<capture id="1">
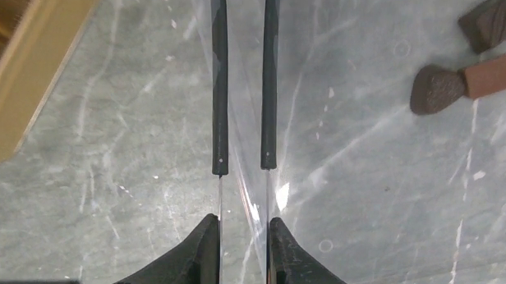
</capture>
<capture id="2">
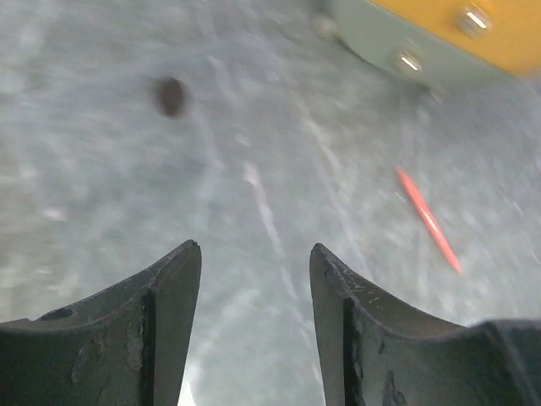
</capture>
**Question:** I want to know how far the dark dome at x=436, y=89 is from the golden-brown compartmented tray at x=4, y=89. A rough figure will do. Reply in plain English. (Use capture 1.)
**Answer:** As the crow flies, the dark dome at x=436, y=89 to the golden-brown compartmented tray at x=4, y=89 is 25 centimeters.

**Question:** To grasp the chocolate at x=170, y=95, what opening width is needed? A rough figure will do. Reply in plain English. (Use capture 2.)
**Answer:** The real-world width of the chocolate at x=170, y=95 is close to 3 centimeters.

